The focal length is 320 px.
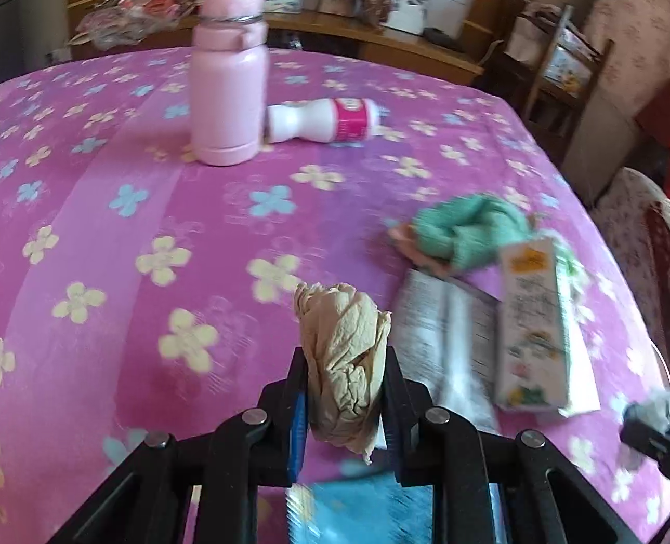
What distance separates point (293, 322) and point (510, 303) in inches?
5.66

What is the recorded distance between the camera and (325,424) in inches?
3.82

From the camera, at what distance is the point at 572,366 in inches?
5.79

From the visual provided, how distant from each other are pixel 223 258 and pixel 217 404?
0.102m

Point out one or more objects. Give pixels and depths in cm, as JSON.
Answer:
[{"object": "green cloth", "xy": [465, 229], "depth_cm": 22.9}, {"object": "crumpled beige paper ball", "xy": [345, 364], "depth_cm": 9.9}, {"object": "pink flowered tablecloth", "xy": [80, 208], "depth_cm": 21.3}, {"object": "milk carton", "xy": [530, 328], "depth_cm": 17.2}, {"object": "pink flask", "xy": [228, 84], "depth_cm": 21.0}]

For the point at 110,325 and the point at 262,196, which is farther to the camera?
the point at 262,196

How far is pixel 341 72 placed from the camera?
0.492 meters

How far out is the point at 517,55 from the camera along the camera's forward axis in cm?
107.2

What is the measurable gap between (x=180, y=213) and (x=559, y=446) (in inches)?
13.80

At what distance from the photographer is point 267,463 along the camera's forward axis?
2.59 inches

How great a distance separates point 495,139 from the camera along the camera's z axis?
0.454 metres

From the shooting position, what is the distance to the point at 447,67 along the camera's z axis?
113.8 cm

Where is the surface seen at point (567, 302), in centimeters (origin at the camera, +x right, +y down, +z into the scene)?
(15.5, 2.0, 17.1)

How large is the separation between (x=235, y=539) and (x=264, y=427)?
35mm

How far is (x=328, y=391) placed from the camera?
3.79 inches

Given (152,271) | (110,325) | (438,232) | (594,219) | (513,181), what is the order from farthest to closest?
(594,219) > (513,181) > (438,232) > (152,271) > (110,325)

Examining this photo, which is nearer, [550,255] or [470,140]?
[550,255]

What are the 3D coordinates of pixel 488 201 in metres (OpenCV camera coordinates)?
(0.129, -0.060, 0.243)
